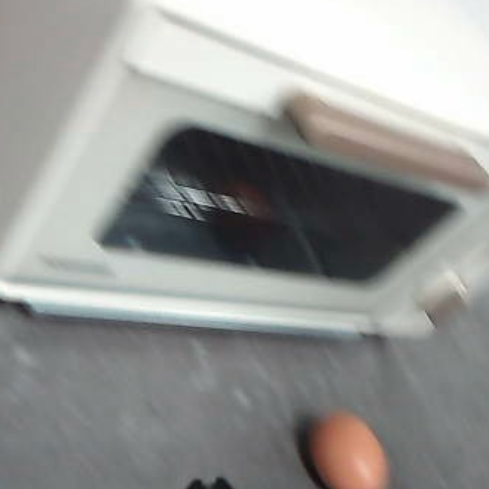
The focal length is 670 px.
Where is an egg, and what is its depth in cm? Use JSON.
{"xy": [347, 458], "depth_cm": 42.4}
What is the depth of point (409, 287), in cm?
49.7
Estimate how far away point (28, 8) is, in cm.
32.4
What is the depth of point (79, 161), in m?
0.296
